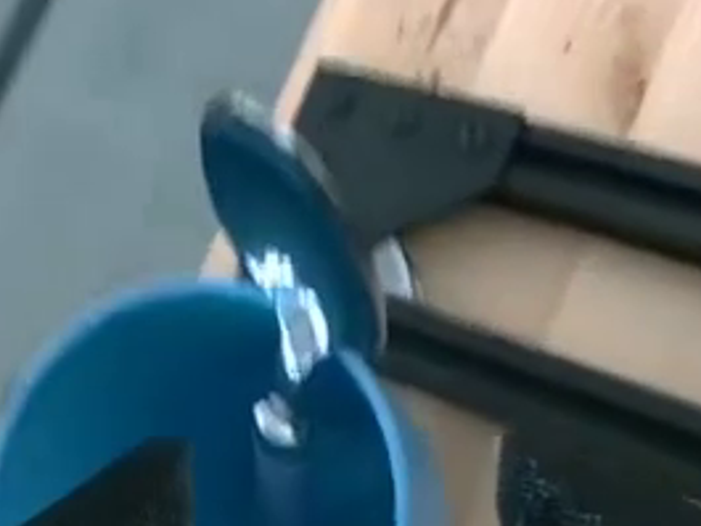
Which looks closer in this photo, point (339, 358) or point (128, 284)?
point (339, 358)

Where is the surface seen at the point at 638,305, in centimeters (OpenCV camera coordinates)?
(7.3, 1.1, 22.5)

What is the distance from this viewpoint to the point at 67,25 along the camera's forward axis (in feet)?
4.687

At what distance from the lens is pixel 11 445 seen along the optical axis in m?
0.150

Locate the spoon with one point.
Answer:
(284,244)

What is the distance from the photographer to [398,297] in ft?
0.762

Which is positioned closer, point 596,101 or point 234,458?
point 234,458

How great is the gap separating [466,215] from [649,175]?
49 mm

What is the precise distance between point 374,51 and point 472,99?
50 mm

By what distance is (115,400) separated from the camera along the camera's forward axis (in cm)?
16.2

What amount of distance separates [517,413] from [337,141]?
87 mm

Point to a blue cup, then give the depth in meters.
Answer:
(101, 397), 0.161 meters

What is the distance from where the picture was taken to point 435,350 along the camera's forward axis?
228 millimetres

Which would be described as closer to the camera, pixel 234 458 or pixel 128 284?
pixel 234 458

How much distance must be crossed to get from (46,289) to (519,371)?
1.199 metres

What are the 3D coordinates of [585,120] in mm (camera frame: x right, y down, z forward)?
(64, -39, 244)

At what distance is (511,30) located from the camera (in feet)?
0.847

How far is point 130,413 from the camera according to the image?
16.4cm

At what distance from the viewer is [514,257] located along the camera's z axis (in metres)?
0.237
